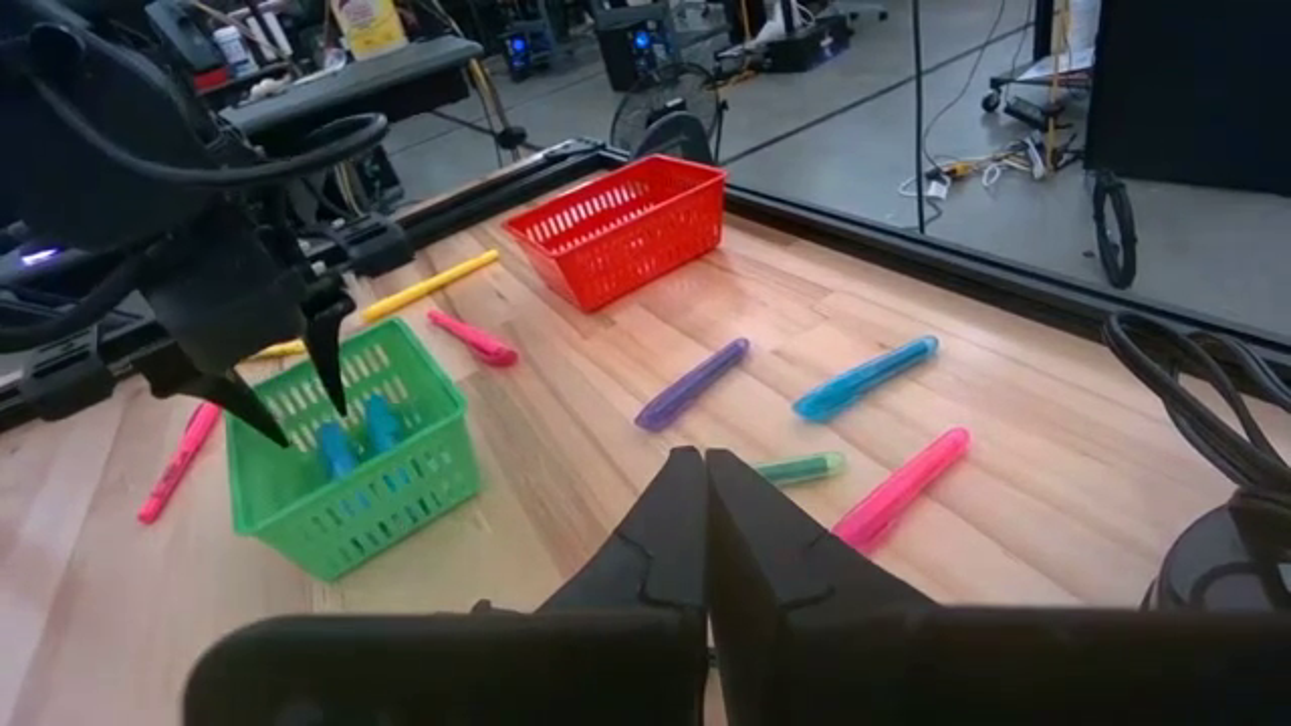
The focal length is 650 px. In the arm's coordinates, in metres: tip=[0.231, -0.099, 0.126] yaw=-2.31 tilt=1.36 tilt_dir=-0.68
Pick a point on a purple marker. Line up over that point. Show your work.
Purple marker: pixel (692, 380)
Going straight down, the gripper lands: below the image
Gap right in the image ≈ -0.014 m
Gap up in the image ≈ 0.225 m
Image right, in the arm's axes = (cos(yaw), sin(yaw)) = (cos(-2.31), sin(-2.31)) = (-0.674, -0.739)
Image up, in the arm's axes = (-sin(yaw), cos(yaw)) = (0.739, -0.674)
Move = gap right · image right + gap up · image up = -0.014 · (-0.674, -0.739) + 0.225 · (0.739, -0.674) = (0.176, -0.141) m
New position = tip + move = (0.231, -0.099) + (0.176, -0.141) = (0.407, -0.240) m
Length of the move = √(0.176² + (-0.141)²) = 0.226 m
Lined up before the move (within 0.02 m)? 0.226 ≥ 0.02, so no
